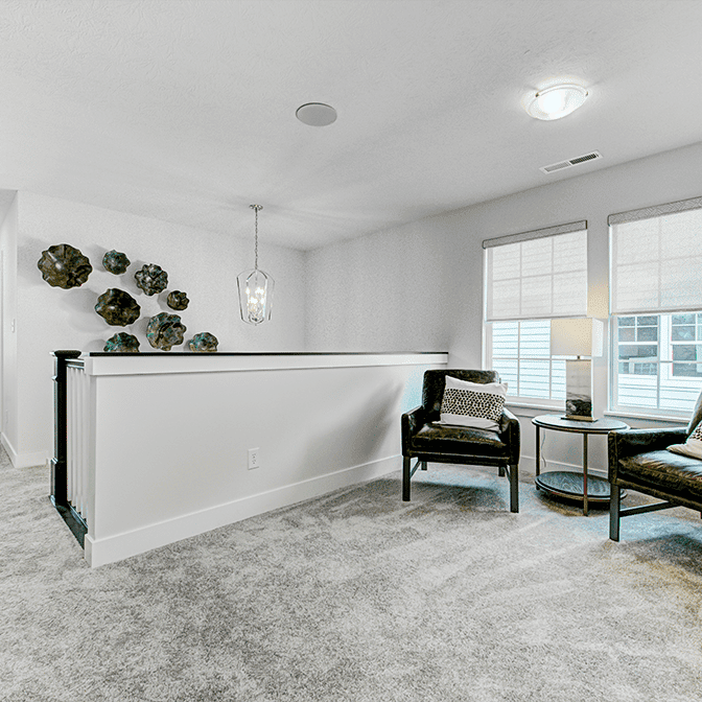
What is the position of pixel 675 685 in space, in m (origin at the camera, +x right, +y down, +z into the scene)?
(1.01, 1.04, 1.35)

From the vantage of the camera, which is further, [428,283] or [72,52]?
[428,283]

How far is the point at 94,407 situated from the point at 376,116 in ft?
7.34

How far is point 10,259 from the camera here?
4.08 m

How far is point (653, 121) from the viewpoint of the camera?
8.66ft

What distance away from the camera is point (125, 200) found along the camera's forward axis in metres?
4.04

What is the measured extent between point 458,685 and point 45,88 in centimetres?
327

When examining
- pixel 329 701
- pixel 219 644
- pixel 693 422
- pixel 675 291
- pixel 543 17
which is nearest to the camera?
pixel 329 701

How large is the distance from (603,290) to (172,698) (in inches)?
141

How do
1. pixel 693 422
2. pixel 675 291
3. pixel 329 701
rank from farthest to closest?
pixel 675 291, pixel 693 422, pixel 329 701

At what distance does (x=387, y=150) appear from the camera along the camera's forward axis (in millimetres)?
3066

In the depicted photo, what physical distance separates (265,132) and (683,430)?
314cm

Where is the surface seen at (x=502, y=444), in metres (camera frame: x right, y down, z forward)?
(0.99, 0.61, 2.82)

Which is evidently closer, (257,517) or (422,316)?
(257,517)

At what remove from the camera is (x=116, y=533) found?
2.14 m

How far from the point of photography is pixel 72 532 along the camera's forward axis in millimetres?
2404

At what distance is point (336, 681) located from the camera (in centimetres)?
136

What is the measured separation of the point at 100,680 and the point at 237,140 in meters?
2.89

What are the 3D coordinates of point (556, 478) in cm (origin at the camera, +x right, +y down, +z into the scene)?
(148, 93, 313)

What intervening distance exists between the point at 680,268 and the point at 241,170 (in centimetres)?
330

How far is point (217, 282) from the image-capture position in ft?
16.9

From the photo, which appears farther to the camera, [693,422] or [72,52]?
[693,422]

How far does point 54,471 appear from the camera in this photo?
2768 millimetres
